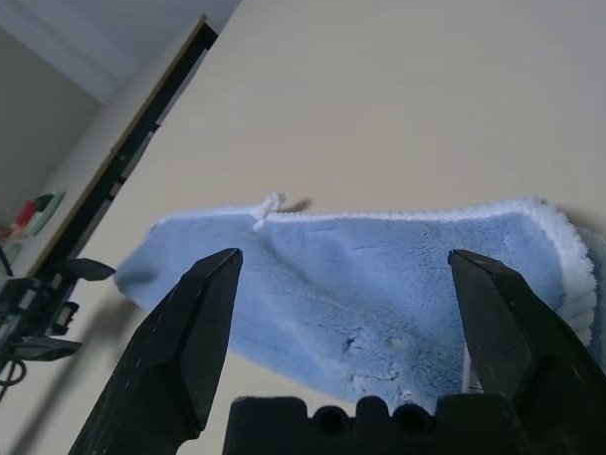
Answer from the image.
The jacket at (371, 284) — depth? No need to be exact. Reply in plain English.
I can't tell, because I don't see any jacket.
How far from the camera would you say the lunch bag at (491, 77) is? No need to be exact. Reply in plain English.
I can't find the lunch bag in this picture.
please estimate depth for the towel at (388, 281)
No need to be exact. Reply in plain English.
That's 0.19 m.
